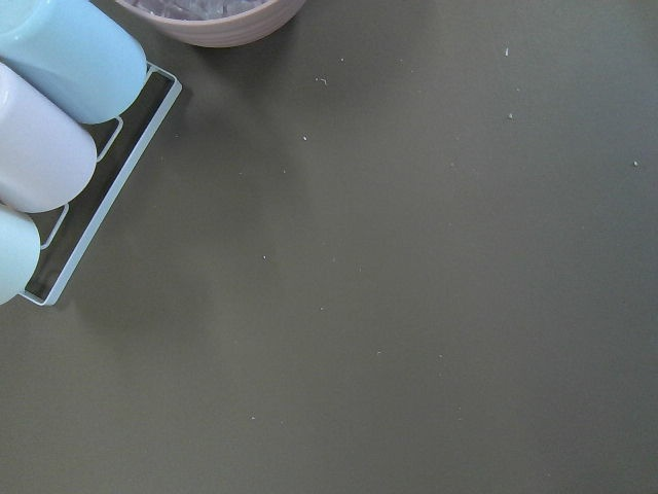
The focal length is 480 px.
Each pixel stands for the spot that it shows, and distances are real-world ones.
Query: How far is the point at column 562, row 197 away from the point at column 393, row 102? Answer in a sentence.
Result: The distance of the point at column 562, row 197 from the point at column 393, row 102 is about 16.6 centimetres.
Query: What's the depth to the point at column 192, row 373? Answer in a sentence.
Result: Looking through the camera, the point at column 192, row 373 is about 39.7 centimetres away.
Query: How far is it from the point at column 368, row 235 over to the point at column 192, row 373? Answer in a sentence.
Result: The straight-line distance between the point at column 368, row 235 and the point at column 192, row 373 is 18.6 centimetres.
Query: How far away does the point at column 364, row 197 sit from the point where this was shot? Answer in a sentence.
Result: The camera is separated from the point at column 364, row 197 by 41.0 centimetres.
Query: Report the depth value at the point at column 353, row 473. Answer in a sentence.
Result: The camera is separated from the point at column 353, row 473 by 38.4 centimetres.
